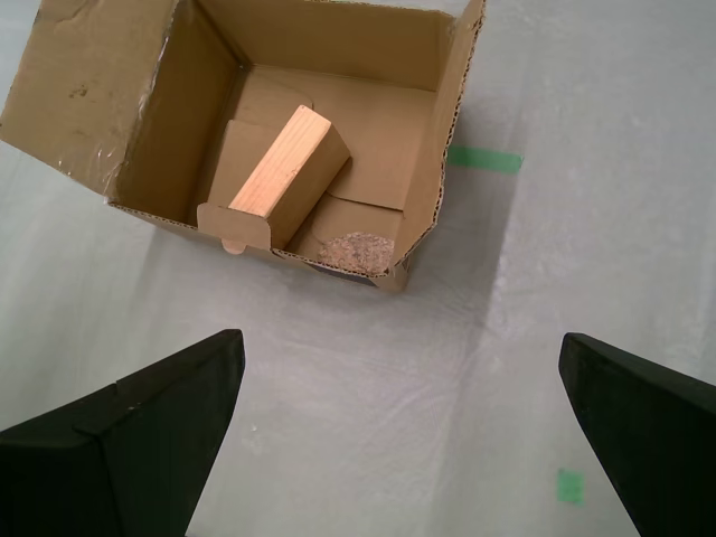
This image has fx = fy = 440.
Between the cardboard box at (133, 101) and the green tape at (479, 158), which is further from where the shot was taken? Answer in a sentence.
The green tape, it's more distant.
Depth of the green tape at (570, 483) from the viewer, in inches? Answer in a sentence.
The depth is 13.6 inches.
